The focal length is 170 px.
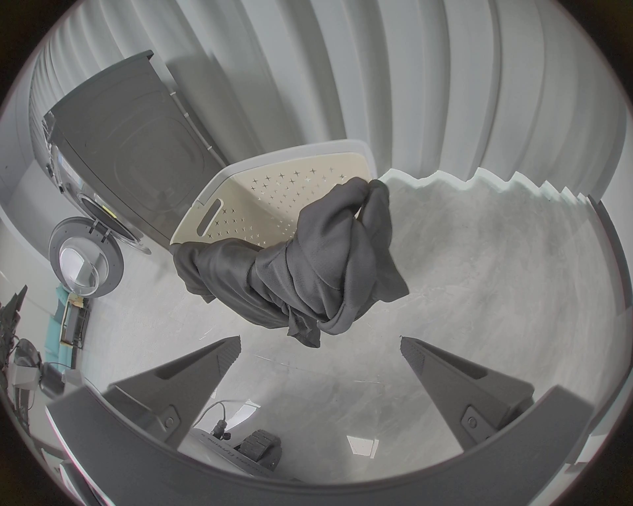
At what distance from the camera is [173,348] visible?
22.54 inches

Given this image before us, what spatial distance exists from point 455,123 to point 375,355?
835 mm

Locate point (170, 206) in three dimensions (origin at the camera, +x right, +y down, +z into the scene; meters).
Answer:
(-0.469, -0.146, 0.431)

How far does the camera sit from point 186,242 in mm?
266

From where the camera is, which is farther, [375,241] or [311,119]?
[311,119]

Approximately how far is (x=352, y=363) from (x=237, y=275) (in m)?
0.378

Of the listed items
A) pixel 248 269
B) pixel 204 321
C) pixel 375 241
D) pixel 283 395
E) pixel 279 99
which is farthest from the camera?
pixel 204 321

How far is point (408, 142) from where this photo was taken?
55.1cm

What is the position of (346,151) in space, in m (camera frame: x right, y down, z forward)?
(0.055, -0.199, 0.305)

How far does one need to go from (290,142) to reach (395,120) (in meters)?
0.441

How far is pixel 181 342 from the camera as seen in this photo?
1.892ft

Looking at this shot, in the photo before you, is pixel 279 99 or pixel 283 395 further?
pixel 279 99

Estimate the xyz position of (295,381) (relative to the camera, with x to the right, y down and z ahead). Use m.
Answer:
(-0.065, 0.367, 0.415)

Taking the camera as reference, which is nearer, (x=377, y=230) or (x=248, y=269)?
(x=377, y=230)

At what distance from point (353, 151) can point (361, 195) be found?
186 millimetres

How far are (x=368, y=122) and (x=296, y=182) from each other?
1.251 ft

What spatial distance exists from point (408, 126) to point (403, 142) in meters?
0.074

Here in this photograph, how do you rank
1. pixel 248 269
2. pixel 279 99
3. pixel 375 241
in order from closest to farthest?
pixel 375 241, pixel 248 269, pixel 279 99

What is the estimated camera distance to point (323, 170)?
1.176ft

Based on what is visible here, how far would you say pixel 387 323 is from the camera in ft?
1.416

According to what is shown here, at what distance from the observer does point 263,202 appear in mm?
485

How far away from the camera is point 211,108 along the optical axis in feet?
1.643

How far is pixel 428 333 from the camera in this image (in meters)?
0.384
